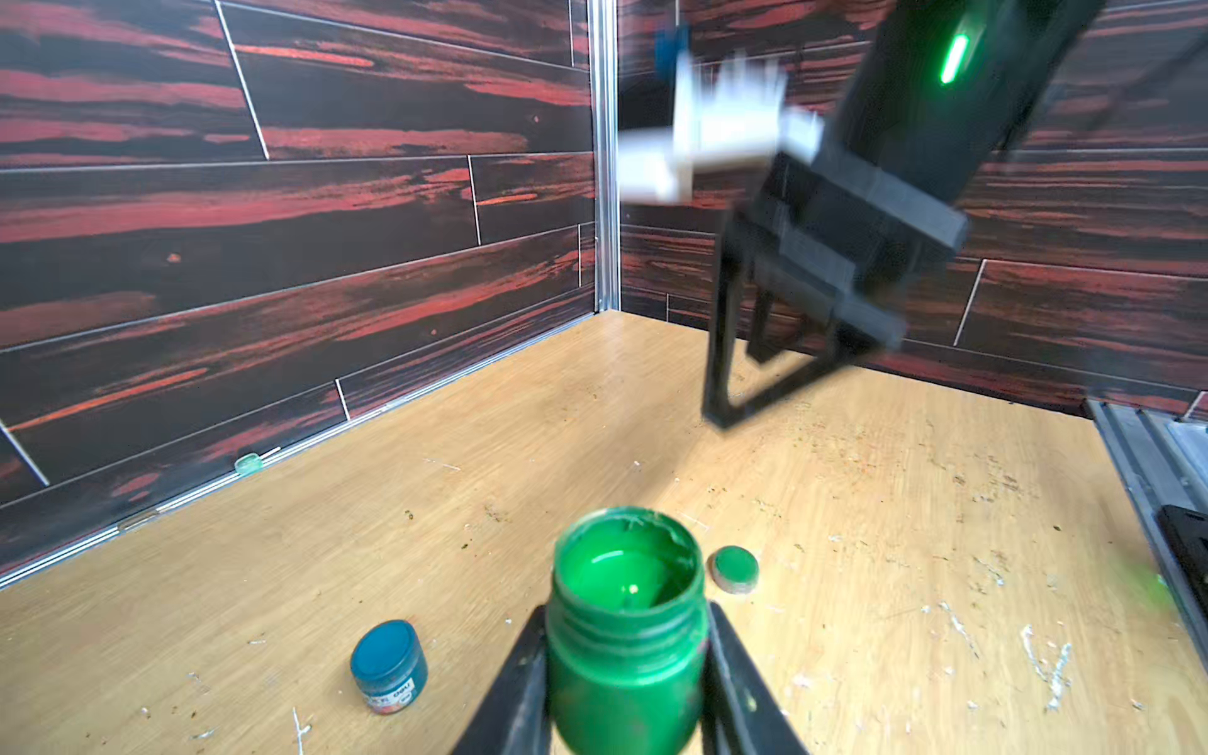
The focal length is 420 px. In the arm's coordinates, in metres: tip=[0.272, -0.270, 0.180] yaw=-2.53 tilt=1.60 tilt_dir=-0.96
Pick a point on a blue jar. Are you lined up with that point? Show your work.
Blue jar: at (390, 664)
Where the gripper would land, going straight down: (619, 621)
Offset right in the image ≈ -0.128 m
Offset up in the image ≈ 0.079 m (measured parallel to the ground, though from here the point appears below the landing spot)
Image right, in the arm's axes = (cos(yaw), sin(yaw)) = (cos(-2.53), sin(-2.53)) = (-0.819, -0.574)
Image up, in the arm's axes = (-sin(yaw), cos(yaw)) = (0.574, -0.819)
Move = offset right * image right + offset up * image up = -0.128 * (-0.819, -0.574) + 0.079 * (0.574, -0.819) = (0.150, 0.009) m
Target = tip + move = (0.272, -0.270) + (0.150, 0.009) = (0.422, -0.261) m
Length of the move = sqrt(0.150^2 + 0.009^2) = 0.150 m
Lined up (within 0.02 m)? 0.150 >= 0.02, so no
